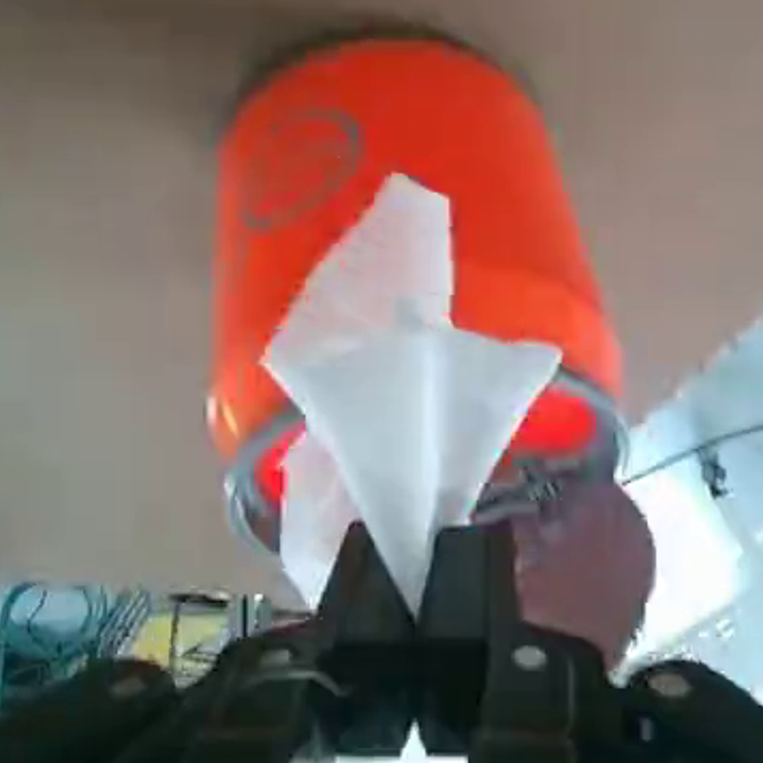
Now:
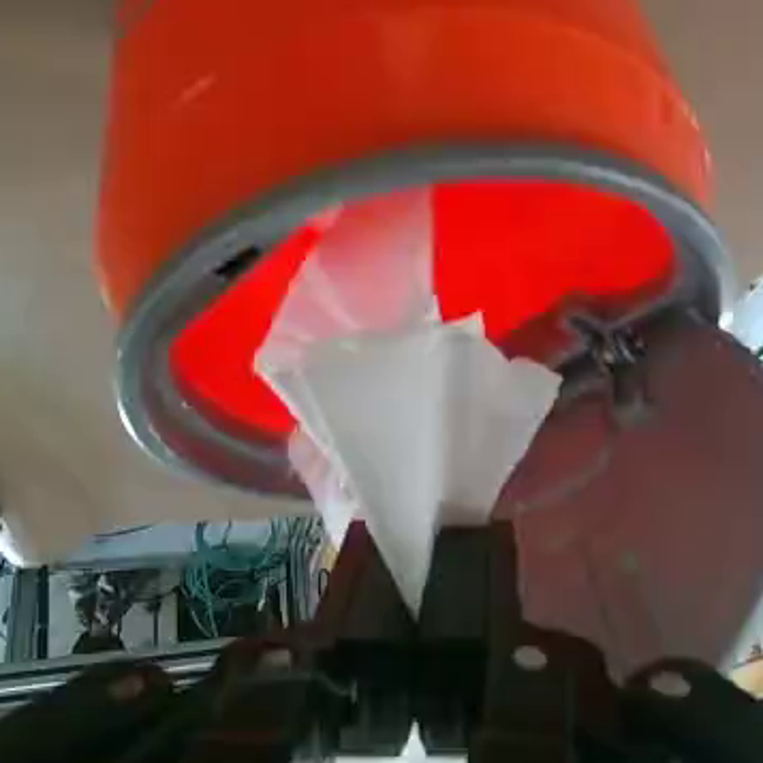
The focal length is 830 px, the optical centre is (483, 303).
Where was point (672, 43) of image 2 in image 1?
[589, 261]
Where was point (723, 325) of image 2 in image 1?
[617, 482]
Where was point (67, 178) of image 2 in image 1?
[103, 276]
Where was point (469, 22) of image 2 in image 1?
[509, 284]
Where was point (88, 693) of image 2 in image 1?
on the gripper
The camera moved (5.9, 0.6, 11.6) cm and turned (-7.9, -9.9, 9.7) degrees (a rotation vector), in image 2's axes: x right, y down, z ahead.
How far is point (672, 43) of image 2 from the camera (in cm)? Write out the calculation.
Same point in image 1: (589, 261)
Lens distortion: small
Corrected for the turn = (589, 261) rotated by (7.9, 9.9, -9.7) degrees = (723, 110)
Disparity in y = 110 − 43 = 67 px
Pixels from centre = 110 − 303 = -193 px
Depth = (focal length × move down − pixels from centre × move ahead) ÷ disparity = (830 × 0.6 − (-193) × 11.6) ÷ 67 = (498 − (-2238.8)) ÷ 67 = 2736.8 ÷ 67 = 40.8 cm
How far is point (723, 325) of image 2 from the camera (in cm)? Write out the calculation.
Same point in image 1: (617, 482)
Lens distortion: small
Corrected for the turn = (617, 482) rotated by (7.9, 9.9, -9.7) degrees = (785, 333)
Disparity in x = 785 − 723 = 62 px
Pixels from centre = 785 − 483 = 302 px
Depth = (focal length × move right − pixels from centre × move ahead) ÷ disparity = (830 × 5.9 − 302 × 11.6) ÷ 62 = (4897 − 3503.2) ÷ 62 = 1393.8 ÷ 62 = 22.5 cm
